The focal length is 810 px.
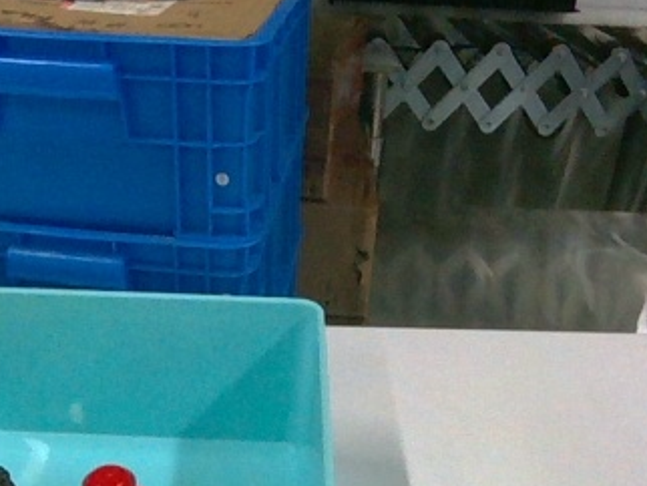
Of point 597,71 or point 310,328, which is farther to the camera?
point 597,71

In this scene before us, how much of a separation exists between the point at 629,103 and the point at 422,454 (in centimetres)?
122.0

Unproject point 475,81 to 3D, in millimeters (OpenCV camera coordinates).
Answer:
(269, -287, 1513)

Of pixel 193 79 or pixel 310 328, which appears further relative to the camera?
pixel 193 79

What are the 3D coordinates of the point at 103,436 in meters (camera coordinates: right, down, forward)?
(-0.137, 0.120, 0.483)

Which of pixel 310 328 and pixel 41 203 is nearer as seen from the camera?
pixel 310 328

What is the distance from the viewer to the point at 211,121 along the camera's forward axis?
616 mm

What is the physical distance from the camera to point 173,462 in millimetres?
466

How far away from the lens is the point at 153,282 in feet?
2.187

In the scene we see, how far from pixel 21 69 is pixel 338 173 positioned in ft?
1.913

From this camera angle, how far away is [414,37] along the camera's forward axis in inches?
60.56

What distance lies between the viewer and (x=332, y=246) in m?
1.103

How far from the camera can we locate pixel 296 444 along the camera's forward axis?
19.13 inches

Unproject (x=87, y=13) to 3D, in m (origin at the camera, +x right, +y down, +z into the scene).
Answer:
(-0.214, -0.206, 0.741)

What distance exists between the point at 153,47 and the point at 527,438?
378 millimetres

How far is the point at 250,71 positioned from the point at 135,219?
15.5 centimetres

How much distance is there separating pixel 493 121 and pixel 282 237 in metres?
0.831

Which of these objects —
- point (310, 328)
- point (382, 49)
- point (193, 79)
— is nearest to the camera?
point (310, 328)

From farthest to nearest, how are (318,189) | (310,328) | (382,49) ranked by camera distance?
(382,49)
(318,189)
(310,328)

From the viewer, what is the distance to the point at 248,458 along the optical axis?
47.5cm

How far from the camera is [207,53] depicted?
0.594m

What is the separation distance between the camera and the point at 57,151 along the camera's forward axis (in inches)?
25.04

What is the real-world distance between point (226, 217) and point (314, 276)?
0.480 m
